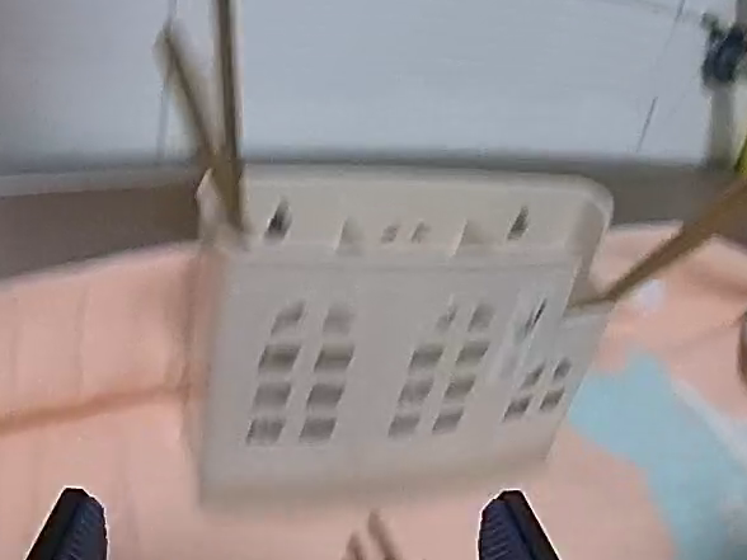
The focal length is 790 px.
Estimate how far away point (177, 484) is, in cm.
35.8
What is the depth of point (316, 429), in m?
0.329
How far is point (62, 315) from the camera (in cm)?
36.6
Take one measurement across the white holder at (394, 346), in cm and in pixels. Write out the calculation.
True size ≈ 14.9 cm
Edge pixels: (396, 491), (406, 169)
Apparent size = √((406 − 396)² + (491 − 169)²) = 322 px
